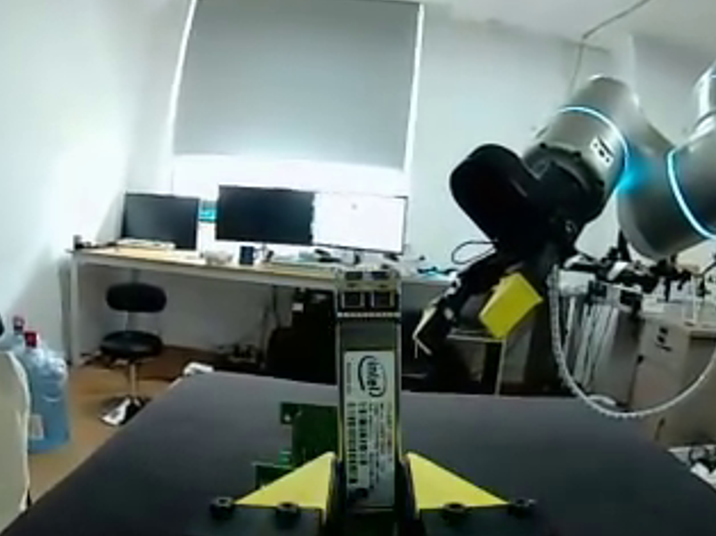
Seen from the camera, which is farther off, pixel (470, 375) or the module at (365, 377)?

pixel (470, 375)

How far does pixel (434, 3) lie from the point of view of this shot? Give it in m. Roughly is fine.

2.90

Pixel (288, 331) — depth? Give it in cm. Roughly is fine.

249

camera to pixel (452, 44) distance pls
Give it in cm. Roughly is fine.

295

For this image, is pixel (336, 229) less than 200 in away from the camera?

yes

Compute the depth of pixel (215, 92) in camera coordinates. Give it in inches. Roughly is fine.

120

